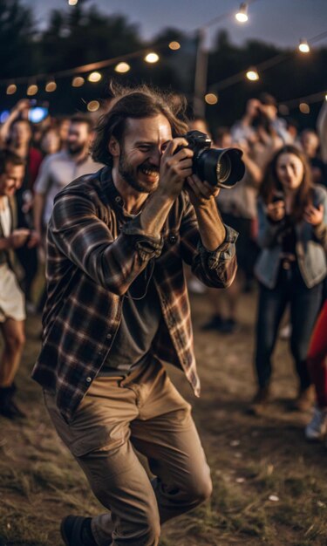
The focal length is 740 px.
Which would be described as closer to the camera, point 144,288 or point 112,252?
point 112,252

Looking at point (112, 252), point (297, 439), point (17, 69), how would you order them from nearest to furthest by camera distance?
1. point (112, 252)
2. point (297, 439)
3. point (17, 69)

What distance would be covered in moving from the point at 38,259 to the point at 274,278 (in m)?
3.18

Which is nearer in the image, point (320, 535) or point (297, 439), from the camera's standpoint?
point (320, 535)

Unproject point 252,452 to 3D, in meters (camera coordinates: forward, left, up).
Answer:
(4.88, -0.59, -1.19)

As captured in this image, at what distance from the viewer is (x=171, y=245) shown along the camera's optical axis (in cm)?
298

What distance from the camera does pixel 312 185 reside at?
5.36 meters

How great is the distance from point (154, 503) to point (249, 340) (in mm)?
4915

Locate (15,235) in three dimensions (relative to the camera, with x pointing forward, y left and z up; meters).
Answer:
(4.85, 0.98, 0.25)

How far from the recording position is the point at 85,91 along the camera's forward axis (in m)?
13.3

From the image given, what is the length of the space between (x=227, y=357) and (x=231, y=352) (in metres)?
0.16

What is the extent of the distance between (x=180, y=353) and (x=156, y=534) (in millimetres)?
710

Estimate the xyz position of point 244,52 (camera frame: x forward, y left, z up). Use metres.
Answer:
(23.92, -2.63, 7.15)

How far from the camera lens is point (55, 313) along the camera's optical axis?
2.89 meters

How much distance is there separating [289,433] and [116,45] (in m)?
21.6

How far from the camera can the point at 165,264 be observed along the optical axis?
2.97m

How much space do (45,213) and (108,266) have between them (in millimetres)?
4645

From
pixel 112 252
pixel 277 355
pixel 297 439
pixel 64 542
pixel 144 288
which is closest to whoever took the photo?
pixel 112 252

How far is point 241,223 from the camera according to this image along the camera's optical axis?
25.8 feet

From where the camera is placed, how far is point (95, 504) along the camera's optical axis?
3.98 meters

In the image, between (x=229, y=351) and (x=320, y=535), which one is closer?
(x=320, y=535)

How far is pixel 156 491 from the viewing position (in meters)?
3.12

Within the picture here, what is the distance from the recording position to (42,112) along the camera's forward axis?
334 inches
